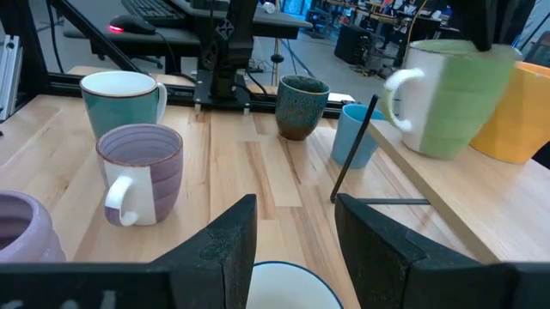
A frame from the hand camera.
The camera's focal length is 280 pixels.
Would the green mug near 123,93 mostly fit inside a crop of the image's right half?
no
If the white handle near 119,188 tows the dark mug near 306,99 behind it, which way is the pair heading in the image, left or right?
left
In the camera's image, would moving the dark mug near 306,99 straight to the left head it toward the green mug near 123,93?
yes
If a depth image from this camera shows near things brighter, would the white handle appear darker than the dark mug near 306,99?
no
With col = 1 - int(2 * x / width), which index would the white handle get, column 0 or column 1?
column 1
